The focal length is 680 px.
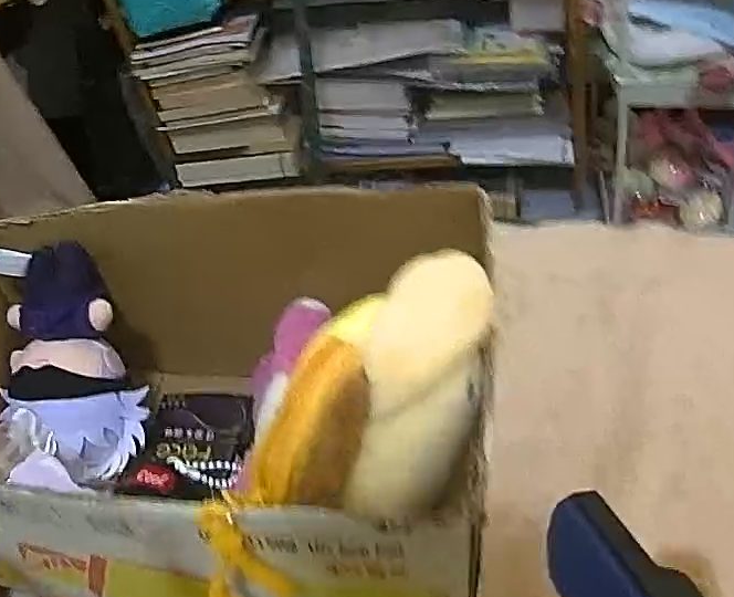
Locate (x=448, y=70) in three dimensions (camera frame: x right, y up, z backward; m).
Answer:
(0.127, 0.338, -0.977)

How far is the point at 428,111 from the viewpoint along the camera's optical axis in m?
1.04

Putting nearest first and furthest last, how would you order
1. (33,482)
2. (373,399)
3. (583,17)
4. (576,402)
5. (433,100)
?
(373,399)
(33,482)
(576,402)
(583,17)
(433,100)

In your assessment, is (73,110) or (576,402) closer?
(576,402)

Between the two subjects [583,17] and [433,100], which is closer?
[583,17]

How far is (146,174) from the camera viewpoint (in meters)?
1.16

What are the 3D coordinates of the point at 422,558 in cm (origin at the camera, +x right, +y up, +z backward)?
(1.6, -6.7, -16.9)

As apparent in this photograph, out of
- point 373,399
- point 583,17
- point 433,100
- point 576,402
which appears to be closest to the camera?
point 373,399

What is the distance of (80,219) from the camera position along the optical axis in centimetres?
29.1

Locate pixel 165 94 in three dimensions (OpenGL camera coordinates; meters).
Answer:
(-0.309, 0.321, -1.000)

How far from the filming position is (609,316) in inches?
13.82

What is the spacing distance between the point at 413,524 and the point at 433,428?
3.1 cm

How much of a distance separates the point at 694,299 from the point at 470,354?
0.743 feet

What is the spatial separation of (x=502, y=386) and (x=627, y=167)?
29.92 inches

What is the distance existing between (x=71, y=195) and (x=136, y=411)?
2.916 ft

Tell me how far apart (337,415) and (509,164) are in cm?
92.4

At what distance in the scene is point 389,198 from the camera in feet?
0.87

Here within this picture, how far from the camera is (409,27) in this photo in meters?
0.97

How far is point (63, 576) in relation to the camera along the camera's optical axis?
0.23 meters

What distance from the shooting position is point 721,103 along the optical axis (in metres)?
0.75

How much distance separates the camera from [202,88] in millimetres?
995

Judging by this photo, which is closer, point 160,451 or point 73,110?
point 160,451

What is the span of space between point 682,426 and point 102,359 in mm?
271
